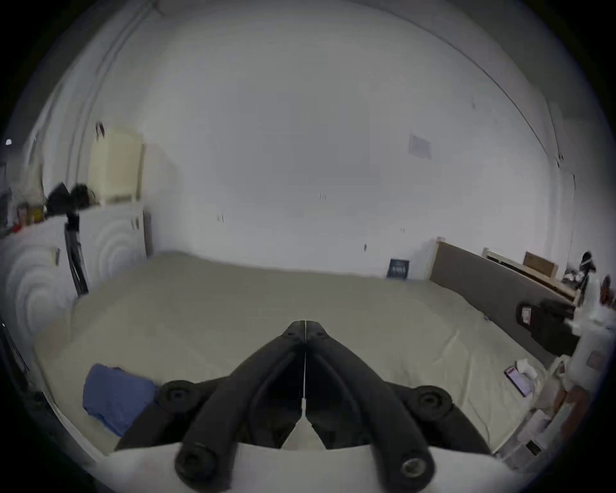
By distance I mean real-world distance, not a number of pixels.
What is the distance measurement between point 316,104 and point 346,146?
343mm

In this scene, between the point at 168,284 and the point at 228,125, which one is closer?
the point at 168,284

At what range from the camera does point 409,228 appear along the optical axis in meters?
1.18

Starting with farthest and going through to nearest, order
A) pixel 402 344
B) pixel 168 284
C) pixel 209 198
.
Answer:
pixel 209 198
pixel 168 284
pixel 402 344

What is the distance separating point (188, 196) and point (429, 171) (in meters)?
1.71

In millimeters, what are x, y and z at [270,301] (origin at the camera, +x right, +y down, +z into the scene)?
(-156, 225, 729)

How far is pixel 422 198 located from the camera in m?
1.13

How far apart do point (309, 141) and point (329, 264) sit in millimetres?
797

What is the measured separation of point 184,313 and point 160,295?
17.7 centimetres

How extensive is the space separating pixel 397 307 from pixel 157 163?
5.905 feet

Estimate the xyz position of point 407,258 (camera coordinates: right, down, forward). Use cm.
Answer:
(73.6, 8.1, 123.0)

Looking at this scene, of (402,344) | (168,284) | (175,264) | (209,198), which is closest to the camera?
(402,344)

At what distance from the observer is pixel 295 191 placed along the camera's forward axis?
1.07 metres

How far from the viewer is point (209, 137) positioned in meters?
0.94

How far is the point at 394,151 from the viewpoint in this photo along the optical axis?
1035 mm

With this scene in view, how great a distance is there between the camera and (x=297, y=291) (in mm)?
860

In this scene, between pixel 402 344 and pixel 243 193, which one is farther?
pixel 243 193

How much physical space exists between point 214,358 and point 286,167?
3.358 ft

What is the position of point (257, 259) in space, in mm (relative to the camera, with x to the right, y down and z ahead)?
(-330, 77, 1157)

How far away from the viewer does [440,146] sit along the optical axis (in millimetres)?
1025

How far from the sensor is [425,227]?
46.52 inches

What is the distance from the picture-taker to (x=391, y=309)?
76.1 cm
